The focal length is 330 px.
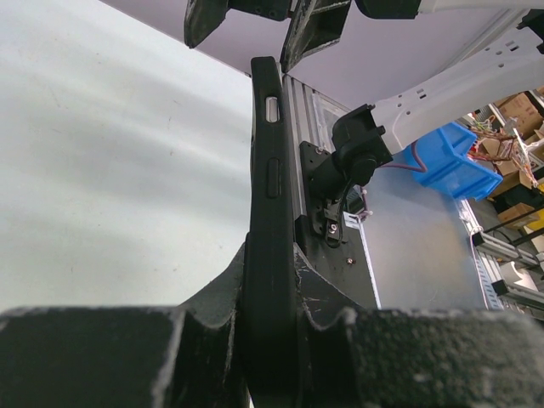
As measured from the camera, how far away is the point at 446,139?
727mm

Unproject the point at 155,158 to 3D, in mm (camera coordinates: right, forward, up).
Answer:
(-148, 411, 60)

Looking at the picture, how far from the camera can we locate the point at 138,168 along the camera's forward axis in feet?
1.279

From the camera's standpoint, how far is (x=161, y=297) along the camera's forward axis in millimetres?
322

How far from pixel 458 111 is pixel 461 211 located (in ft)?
1.741

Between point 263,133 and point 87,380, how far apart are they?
0.091 metres

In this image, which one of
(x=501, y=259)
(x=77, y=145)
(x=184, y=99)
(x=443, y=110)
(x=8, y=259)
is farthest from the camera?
(x=501, y=259)

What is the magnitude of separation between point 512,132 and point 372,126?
436.1 cm

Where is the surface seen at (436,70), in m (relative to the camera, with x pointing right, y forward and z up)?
(0.365, 0.744, 0.309)

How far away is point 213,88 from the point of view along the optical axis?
56.2 cm

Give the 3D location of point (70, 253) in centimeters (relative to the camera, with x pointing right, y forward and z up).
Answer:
(-18.5, 29.8, -4.3)

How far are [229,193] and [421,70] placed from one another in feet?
1.864

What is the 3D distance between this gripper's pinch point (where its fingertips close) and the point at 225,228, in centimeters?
26.9

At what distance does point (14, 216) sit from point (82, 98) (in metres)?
0.180

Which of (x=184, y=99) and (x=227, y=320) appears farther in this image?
(x=184, y=99)

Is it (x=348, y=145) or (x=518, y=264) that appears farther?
(x=518, y=264)

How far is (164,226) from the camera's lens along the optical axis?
1.201 feet

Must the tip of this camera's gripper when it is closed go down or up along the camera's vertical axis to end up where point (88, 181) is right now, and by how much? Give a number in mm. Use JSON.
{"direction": "up", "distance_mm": 44}

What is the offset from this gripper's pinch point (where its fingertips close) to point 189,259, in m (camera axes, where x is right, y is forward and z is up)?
(-0.091, 0.212, -0.040)

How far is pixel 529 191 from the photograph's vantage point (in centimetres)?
380.6

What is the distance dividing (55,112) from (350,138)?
36.1 centimetres

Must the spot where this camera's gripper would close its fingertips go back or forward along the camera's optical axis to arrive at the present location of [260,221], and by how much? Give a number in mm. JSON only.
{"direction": "back", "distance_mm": 62}

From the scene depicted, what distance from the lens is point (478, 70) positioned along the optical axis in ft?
1.249

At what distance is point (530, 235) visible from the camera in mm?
3462

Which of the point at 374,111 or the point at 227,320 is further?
the point at 374,111

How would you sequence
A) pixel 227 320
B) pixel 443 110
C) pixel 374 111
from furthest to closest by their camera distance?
pixel 374 111
pixel 443 110
pixel 227 320

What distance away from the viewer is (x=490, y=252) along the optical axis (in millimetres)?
790
